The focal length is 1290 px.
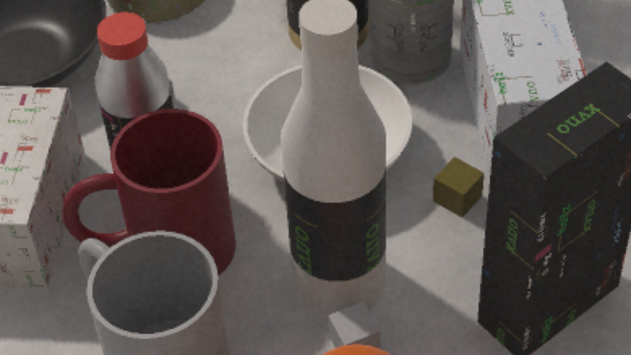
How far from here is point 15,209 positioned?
0.797m

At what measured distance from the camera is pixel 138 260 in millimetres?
764

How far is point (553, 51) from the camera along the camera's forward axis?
33.58 inches

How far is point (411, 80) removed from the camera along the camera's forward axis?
3.073 ft

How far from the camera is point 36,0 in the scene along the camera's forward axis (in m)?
1.004

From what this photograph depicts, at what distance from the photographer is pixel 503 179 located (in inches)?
27.33

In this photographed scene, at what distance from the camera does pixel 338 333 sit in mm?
781

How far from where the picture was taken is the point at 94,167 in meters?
0.907
